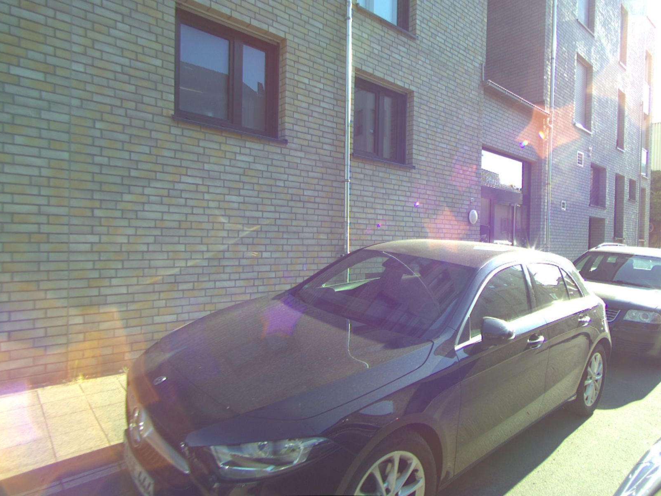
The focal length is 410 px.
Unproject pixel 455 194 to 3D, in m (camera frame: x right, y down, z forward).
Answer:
(2.36, -0.97, 7.72)

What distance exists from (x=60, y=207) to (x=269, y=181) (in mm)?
2202

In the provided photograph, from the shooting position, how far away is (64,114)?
3.72 m

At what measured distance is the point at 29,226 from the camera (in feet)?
11.7

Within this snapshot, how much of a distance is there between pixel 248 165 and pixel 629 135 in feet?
52.0

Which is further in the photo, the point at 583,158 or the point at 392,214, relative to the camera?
the point at 583,158

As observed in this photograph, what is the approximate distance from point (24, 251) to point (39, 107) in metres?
1.21

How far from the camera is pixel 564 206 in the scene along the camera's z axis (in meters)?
11.2

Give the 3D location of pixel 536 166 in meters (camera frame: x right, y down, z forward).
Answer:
(5.21, -1.99, 10.32)

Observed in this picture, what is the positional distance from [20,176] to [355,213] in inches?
156

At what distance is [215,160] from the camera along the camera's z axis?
464cm

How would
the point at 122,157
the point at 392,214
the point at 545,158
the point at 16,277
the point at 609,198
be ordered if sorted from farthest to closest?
the point at 609,198 > the point at 545,158 > the point at 392,214 > the point at 122,157 > the point at 16,277

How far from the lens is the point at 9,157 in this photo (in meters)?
3.46

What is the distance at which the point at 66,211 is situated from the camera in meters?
3.76

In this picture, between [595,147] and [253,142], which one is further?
[595,147]

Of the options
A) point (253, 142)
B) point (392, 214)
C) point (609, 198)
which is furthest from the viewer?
point (609, 198)

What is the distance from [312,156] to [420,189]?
7.82 ft

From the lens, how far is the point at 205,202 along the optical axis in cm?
457

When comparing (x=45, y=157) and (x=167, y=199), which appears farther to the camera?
(x=167, y=199)

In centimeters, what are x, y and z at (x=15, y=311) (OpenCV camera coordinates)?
(-269, 52, 354)

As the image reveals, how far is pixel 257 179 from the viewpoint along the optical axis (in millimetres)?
4991

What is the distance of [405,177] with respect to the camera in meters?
6.78

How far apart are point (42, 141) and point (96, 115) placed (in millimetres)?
516
